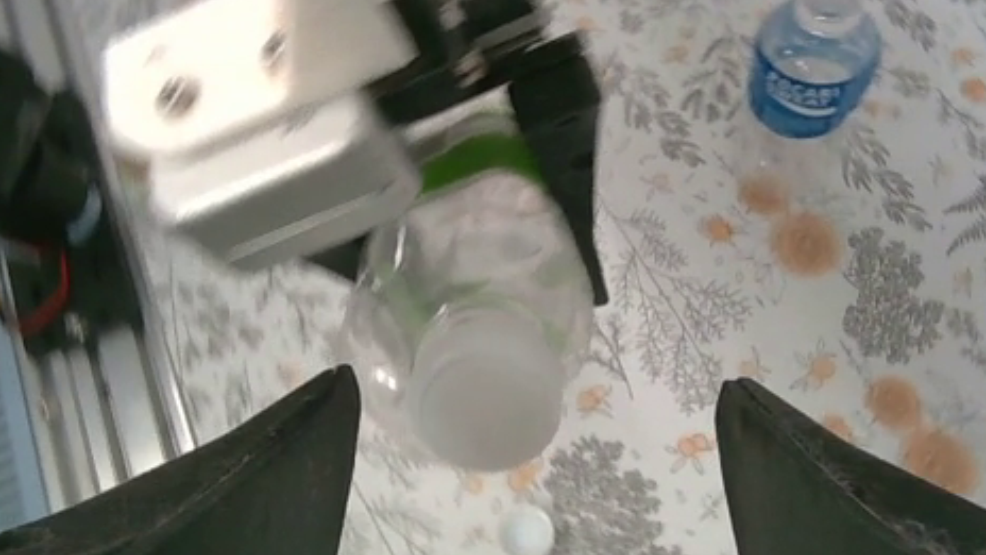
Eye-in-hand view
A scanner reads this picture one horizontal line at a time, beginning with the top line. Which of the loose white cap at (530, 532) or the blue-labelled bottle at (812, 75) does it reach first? The blue-labelled bottle.
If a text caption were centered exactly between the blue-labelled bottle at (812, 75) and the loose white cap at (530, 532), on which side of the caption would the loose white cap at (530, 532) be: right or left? Left.
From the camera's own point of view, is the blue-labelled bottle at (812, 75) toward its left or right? Right.
